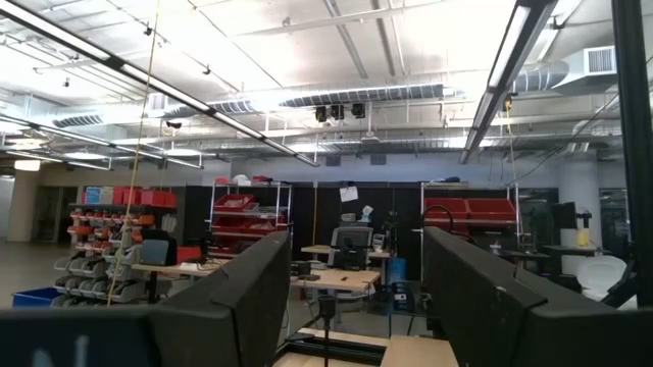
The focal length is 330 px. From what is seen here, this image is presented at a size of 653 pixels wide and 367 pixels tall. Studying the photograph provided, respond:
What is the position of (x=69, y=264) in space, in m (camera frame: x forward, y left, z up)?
(3.006, 2.385, -0.717)

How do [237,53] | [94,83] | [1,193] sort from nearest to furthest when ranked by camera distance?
[237,53], [94,83], [1,193]

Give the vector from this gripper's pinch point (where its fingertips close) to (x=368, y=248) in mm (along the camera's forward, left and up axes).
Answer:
(2981, -360, -557)

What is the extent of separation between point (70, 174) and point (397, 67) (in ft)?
17.437

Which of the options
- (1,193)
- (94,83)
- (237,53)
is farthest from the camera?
(1,193)

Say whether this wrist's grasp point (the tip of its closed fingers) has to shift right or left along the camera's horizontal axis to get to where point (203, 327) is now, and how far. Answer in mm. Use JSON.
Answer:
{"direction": "left", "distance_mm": 28}

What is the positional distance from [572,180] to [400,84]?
312.5cm

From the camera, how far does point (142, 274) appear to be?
2856mm

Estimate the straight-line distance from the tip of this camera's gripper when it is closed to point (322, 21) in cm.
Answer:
315.8

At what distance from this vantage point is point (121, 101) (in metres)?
4.503

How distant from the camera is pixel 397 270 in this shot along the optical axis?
15.405 feet

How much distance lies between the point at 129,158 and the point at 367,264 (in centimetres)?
446.9

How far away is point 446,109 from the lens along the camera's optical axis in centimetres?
458.7

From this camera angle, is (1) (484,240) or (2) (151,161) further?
(2) (151,161)

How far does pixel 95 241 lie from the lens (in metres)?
2.974

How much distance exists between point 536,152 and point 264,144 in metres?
4.238

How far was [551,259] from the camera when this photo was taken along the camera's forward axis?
3786mm

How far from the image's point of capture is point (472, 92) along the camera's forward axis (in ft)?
11.580

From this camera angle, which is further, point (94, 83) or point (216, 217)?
point (216, 217)

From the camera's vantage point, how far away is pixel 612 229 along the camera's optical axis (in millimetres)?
4285

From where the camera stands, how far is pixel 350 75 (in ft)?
12.824

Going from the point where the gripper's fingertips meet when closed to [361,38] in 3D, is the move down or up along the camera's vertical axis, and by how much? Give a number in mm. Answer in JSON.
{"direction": "up", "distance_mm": 1476}

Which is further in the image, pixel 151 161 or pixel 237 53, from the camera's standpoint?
pixel 151 161

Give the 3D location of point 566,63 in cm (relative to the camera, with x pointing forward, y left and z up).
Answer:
(310.5, -225.7, 116.9)

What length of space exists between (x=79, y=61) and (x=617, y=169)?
22.957ft

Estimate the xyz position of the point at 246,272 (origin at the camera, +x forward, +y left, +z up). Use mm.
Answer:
(72, 18, -19)

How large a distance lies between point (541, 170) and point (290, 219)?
3932mm
